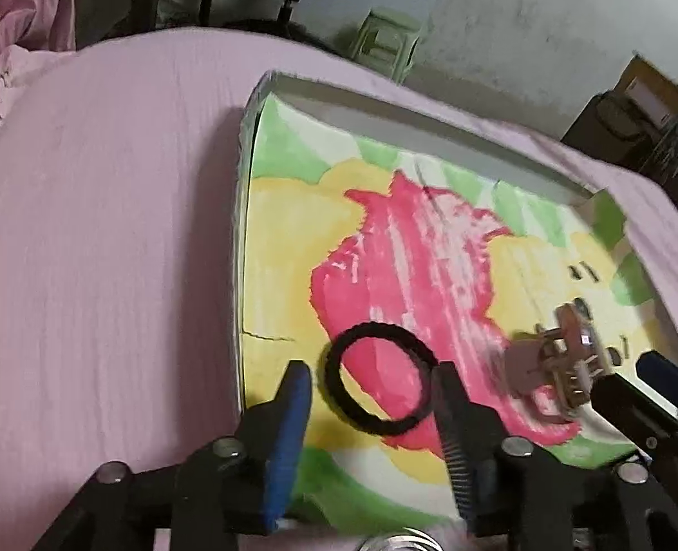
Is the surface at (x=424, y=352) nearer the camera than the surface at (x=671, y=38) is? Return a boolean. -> True
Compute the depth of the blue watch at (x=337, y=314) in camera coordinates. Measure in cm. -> Not in this picture
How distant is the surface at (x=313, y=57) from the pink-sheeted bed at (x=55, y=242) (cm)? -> 30.4 centimeters
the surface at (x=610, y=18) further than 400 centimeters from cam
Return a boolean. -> False
